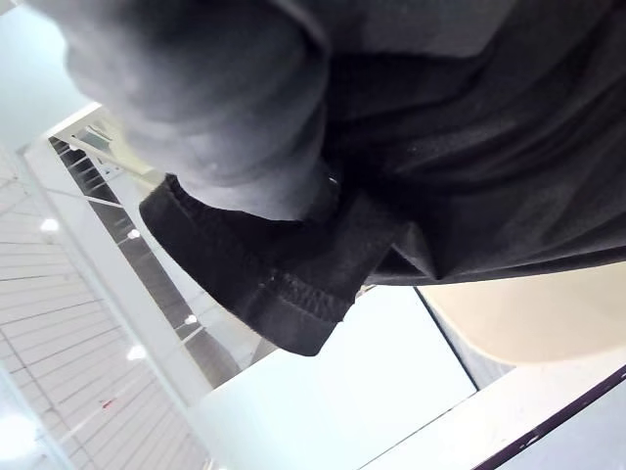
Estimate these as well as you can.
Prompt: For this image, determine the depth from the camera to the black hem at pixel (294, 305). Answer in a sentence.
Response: Along the camera's viewing axis, the black hem at pixel (294, 305) is 8.8 centimeters out.

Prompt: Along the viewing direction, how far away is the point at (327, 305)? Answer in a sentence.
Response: The camera is separated from the point at (327, 305) by 9.0 centimeters.

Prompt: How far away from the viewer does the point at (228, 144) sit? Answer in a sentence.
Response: The point at (228, 144) is at a depth of 6.0 centimeters.

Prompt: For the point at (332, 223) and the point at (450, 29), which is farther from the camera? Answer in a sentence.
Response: Of the pair the point at (332, 223) and the point at (450, 29), the one farther out is the point at (332, 223).

